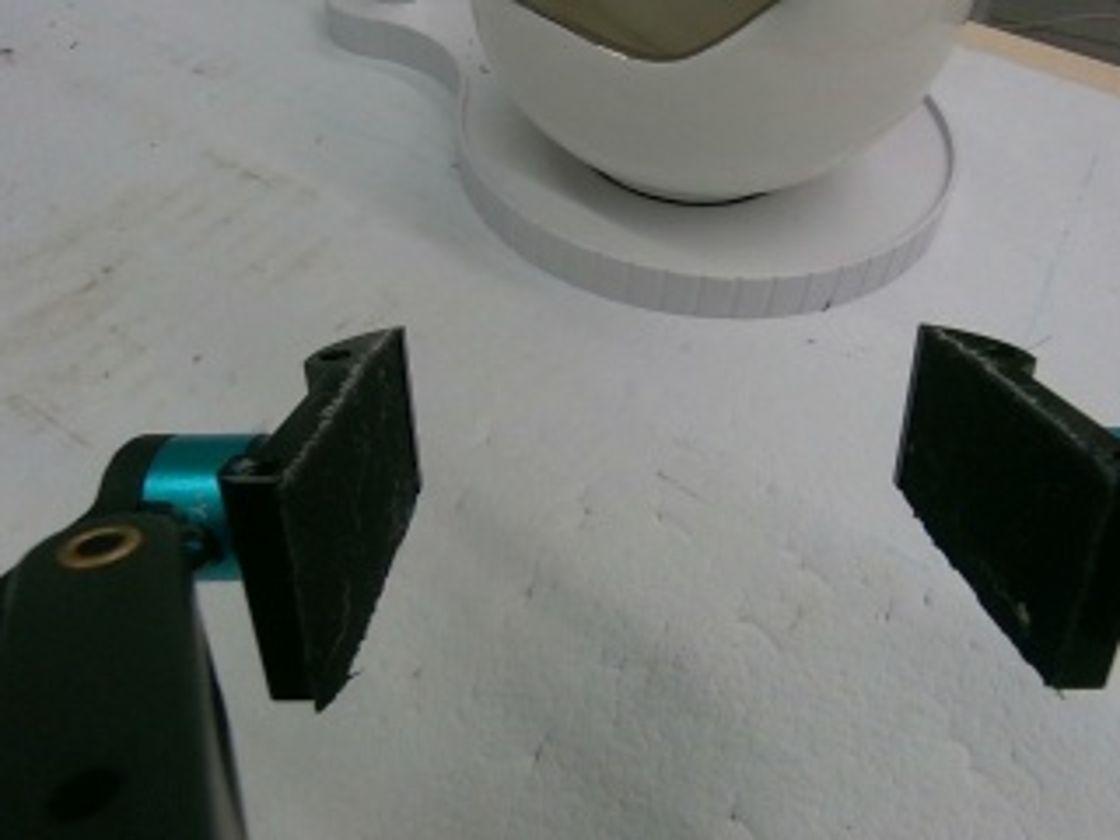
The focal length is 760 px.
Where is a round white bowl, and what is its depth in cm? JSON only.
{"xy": [708, 127], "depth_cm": 18.0}
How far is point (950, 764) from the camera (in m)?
0.146
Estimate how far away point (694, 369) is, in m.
0.205
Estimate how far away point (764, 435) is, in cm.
19.2
